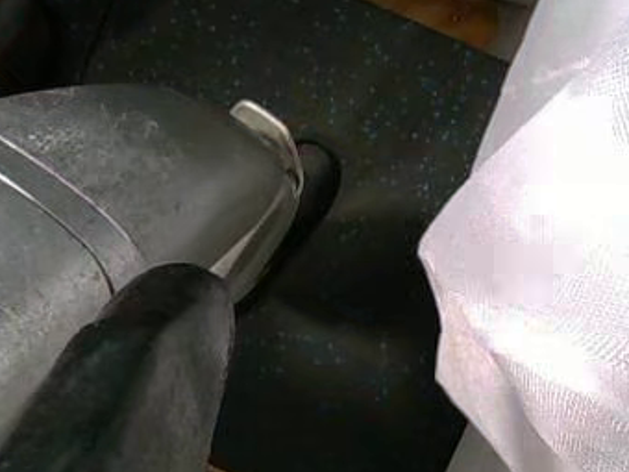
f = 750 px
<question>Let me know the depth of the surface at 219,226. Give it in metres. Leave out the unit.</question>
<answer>0.244</answer>
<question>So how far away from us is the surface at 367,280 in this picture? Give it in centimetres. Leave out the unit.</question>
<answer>70.3</answer>
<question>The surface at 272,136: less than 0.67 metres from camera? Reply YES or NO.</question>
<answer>YES</answer>
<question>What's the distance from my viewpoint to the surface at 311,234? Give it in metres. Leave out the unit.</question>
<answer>0.710</answer>
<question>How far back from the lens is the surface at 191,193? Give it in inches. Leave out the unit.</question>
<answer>8.9</answer>
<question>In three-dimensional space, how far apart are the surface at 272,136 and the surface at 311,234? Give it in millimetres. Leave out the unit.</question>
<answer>339</answer>
